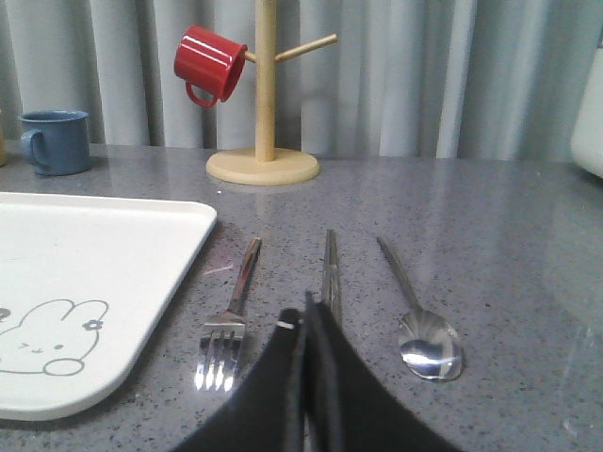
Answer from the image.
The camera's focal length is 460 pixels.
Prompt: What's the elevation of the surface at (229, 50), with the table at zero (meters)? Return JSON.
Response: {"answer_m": 0.147}

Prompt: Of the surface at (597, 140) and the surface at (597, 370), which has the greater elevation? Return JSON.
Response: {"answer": "surface at (597, 140)"}

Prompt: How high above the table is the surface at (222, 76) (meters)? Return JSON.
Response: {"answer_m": 0.119}

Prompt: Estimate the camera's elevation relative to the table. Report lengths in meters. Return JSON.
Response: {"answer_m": 0.170}

